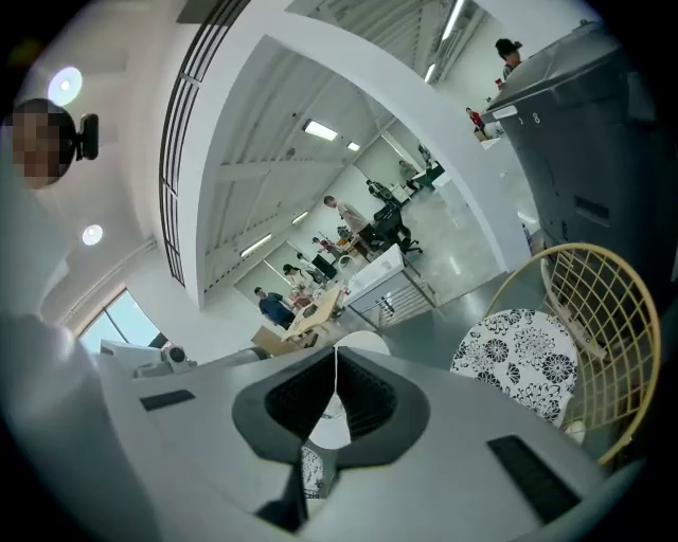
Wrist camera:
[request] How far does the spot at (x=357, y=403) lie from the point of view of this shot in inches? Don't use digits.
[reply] Three inches
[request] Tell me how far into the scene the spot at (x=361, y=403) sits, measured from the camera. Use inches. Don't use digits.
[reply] Three inches
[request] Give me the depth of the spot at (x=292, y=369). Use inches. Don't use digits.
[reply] Three inches
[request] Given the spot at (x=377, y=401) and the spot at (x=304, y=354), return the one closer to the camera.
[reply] The spot at (x=377, y=401)
